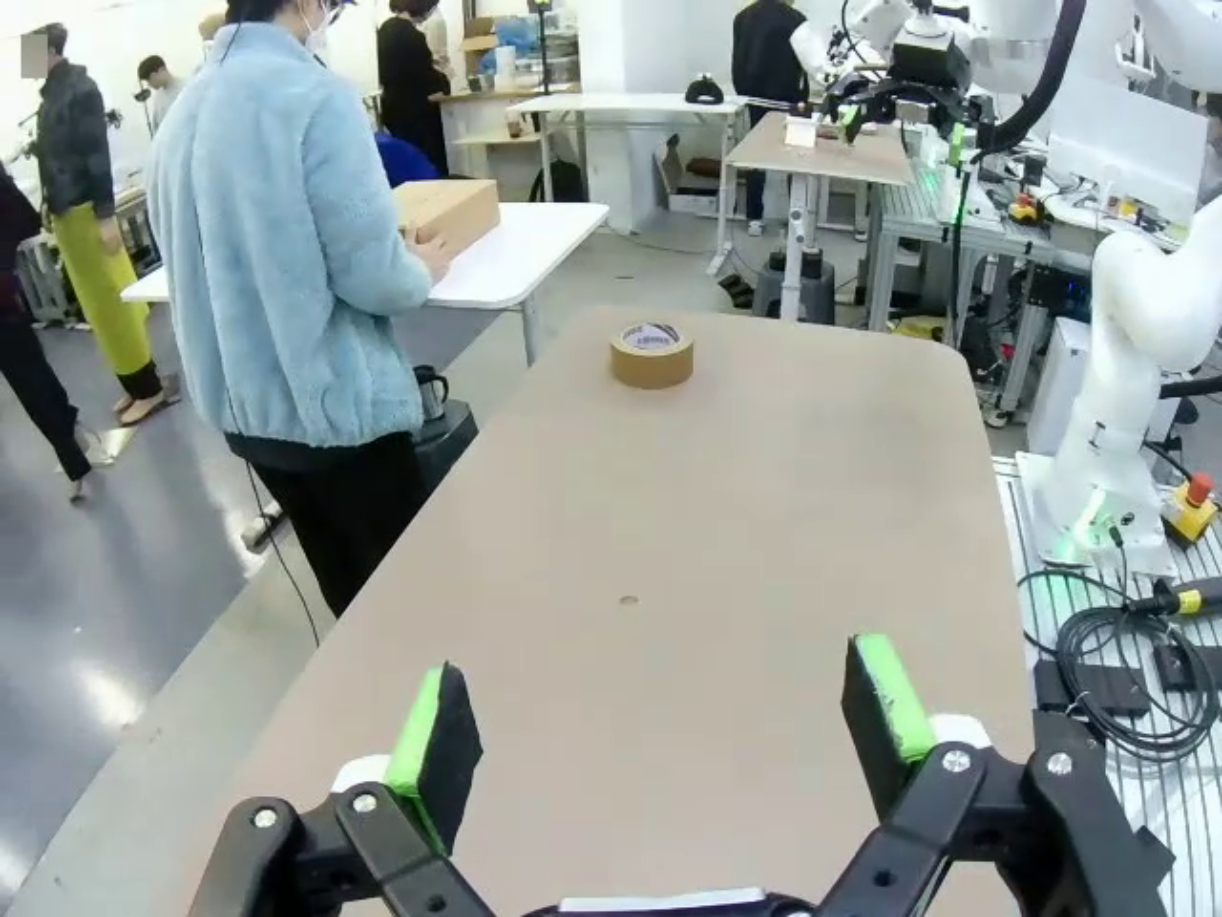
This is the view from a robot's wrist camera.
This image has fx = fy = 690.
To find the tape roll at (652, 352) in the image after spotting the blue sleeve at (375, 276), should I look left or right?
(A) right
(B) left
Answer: A
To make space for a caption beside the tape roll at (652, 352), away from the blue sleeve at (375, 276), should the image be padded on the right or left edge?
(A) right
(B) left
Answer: A
